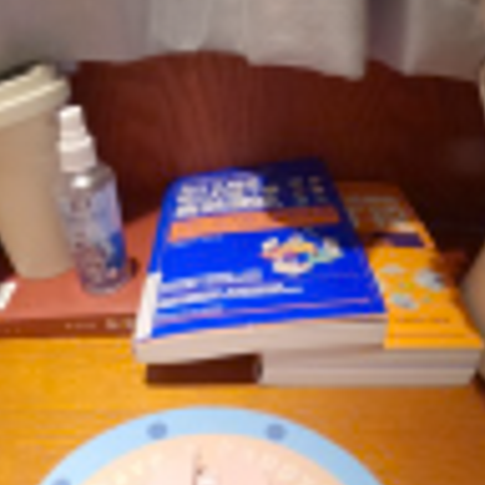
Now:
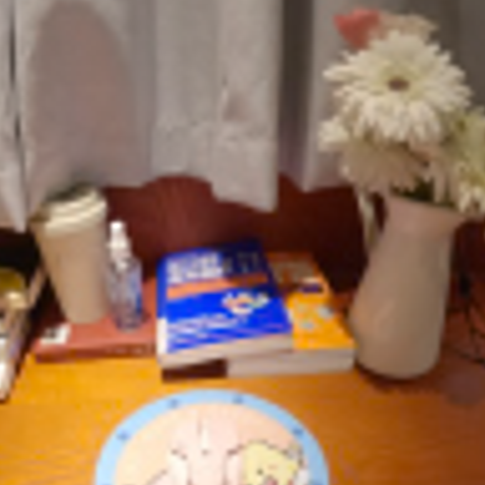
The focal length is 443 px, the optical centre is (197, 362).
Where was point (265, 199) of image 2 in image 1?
[343, 53]
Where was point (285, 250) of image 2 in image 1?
[360, 180]
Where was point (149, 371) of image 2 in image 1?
[126, 365]
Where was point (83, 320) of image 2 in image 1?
[36, 274]
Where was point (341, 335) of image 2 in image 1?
[457, 325]
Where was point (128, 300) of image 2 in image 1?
[97, 241]
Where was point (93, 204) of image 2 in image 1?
[36, 84]
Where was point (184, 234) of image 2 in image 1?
[207, 148]
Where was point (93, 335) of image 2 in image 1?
[47, 300]
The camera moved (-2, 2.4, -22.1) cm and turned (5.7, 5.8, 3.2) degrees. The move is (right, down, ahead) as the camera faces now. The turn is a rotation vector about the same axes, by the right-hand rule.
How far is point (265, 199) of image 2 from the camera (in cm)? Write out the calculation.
Match in image 1: (343, 53)
Lens distortion: too large to triangulate
Depth ≈ 40.5 cm
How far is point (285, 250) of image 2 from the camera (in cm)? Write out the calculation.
Match in image 1: (360, 180)
Lens distortion: too large to triangulate
Depth ≈ 62.9 cm
